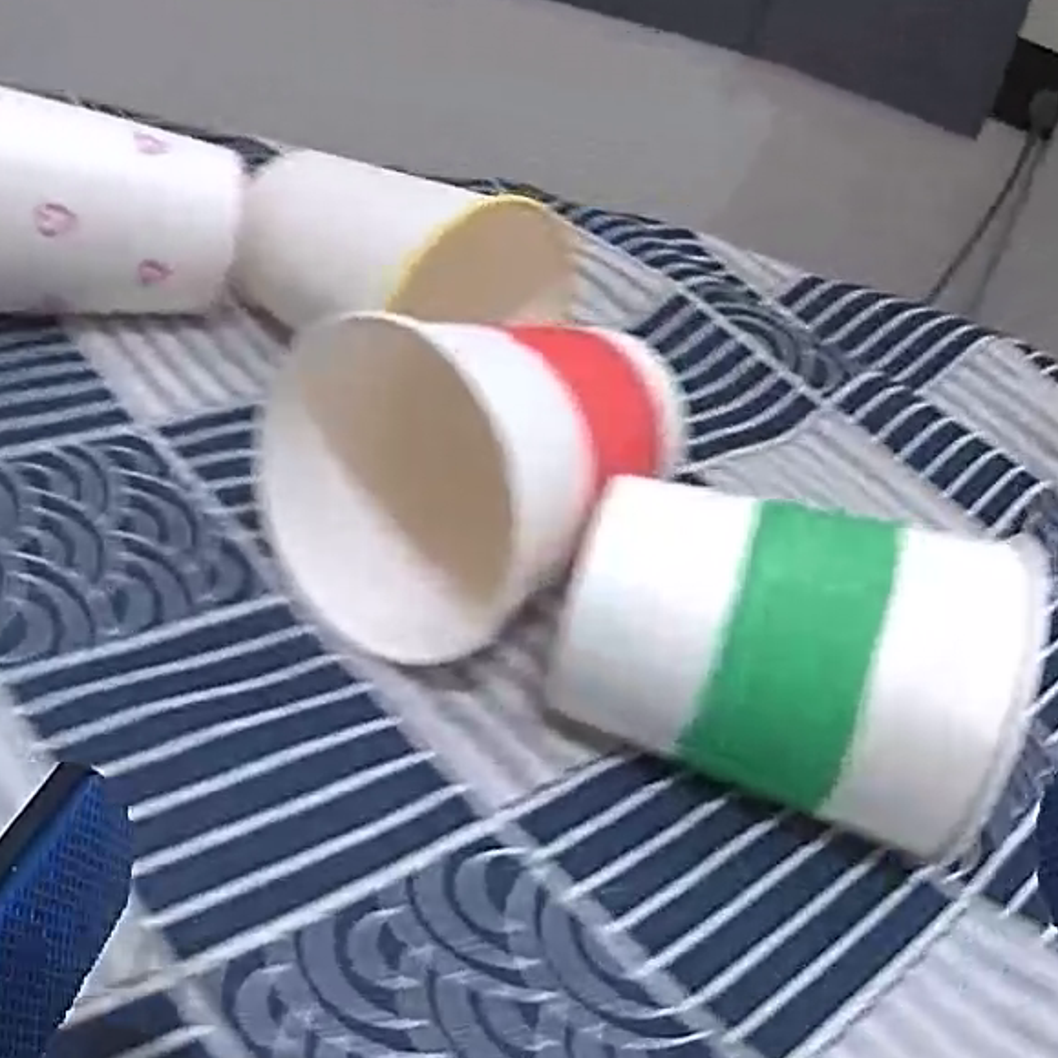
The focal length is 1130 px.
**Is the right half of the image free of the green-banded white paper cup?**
No

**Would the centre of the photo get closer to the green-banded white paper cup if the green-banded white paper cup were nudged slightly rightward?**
No

